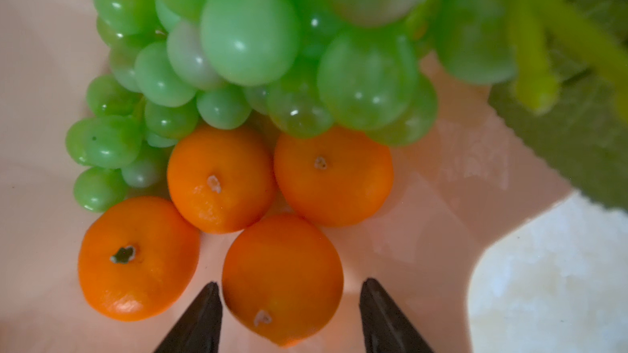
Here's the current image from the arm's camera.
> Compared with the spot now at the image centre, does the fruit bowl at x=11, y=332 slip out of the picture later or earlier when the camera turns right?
earlier
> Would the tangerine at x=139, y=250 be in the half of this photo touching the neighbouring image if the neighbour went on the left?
yes
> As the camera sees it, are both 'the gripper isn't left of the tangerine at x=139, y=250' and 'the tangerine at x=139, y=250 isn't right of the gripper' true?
yes
